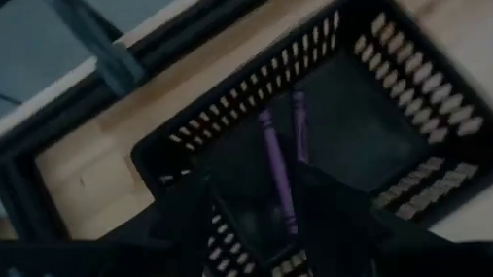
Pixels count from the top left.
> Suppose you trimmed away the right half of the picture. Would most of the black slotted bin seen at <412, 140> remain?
No
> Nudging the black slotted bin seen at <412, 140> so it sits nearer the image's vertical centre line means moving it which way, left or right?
Left
